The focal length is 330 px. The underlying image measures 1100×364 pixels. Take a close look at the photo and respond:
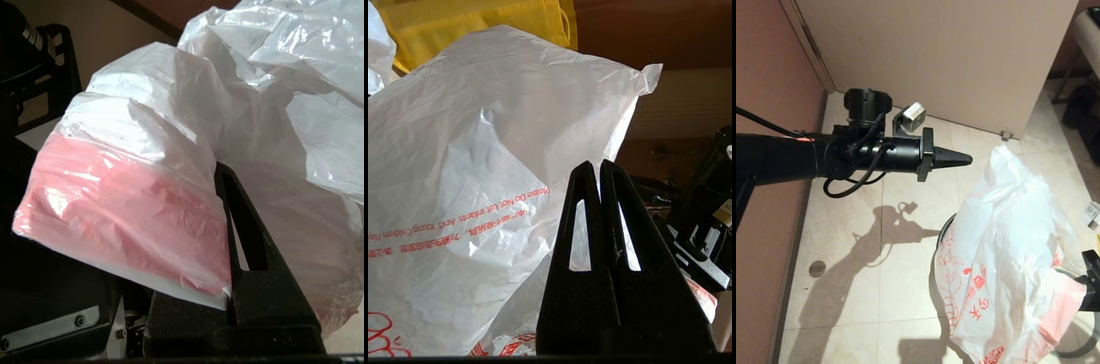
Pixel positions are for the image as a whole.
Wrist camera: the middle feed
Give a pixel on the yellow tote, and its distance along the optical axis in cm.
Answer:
[470,22], 61.4 cm

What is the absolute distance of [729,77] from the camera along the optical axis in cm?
66.9

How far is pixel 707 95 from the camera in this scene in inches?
26.54

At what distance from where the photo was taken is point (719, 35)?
2.777 ft

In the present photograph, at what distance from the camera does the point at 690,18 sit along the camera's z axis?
2.739 feet

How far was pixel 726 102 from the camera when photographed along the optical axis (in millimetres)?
659

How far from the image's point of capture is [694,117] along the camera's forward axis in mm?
684

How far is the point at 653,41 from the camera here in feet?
2.926

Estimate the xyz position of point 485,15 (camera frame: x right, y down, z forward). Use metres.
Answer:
(-0.117, -0.299, 0.597)

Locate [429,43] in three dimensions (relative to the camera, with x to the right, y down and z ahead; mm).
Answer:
(-234, -270, 652)

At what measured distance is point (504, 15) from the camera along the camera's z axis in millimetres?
592
